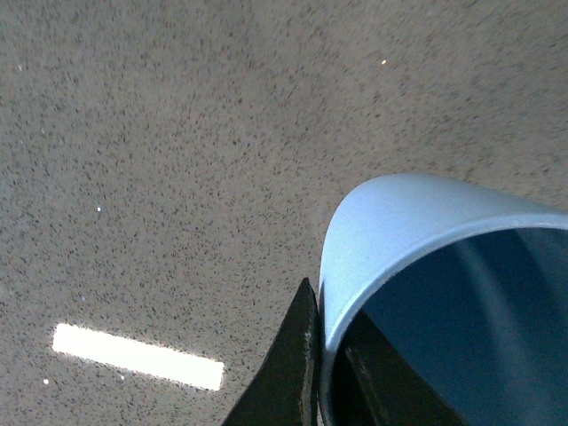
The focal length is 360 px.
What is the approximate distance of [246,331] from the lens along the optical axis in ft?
0.910

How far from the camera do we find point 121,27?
276 mm

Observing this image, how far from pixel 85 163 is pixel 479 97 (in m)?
0.307

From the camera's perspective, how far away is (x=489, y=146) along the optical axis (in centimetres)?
26.0

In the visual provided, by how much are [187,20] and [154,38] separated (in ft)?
0.096

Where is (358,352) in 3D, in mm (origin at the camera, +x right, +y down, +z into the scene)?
(15, 27, 70)

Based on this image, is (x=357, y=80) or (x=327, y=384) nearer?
(x=327, y=384)

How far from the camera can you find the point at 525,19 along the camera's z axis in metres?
0.255

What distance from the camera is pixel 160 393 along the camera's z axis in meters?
0.285

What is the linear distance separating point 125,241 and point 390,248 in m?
0.255

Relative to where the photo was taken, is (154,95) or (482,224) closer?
(482,224)

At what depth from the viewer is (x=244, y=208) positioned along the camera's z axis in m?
0.273

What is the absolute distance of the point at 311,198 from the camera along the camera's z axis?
270 millimetres

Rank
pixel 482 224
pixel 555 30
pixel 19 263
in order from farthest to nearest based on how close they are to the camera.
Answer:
1. pixel 19 263
2. pixel 555 30
3. pixel 482 224

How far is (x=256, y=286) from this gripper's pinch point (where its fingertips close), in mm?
179

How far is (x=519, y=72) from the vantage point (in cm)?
25.7

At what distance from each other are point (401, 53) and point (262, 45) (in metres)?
0.105

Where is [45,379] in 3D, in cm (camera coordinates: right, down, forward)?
(-19.7, 13.4, 29.1)

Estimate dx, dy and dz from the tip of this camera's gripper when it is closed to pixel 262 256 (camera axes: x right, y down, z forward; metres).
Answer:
(-0.025, 0.008, 0.172)

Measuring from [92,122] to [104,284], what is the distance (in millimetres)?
130

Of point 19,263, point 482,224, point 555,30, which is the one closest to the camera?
point 482,224

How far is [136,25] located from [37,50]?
8.4cm

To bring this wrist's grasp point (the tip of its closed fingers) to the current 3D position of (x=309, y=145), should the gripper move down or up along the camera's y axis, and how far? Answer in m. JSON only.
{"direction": "up", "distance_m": 0.076}

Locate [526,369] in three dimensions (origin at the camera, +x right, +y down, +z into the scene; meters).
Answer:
(0.081, 0.050, 0.117)

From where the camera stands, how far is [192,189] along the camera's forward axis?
0.275m

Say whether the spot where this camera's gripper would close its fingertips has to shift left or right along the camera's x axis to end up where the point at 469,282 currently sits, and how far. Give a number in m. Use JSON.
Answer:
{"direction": "right", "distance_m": 0.068}

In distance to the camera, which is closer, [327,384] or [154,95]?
[327,384]
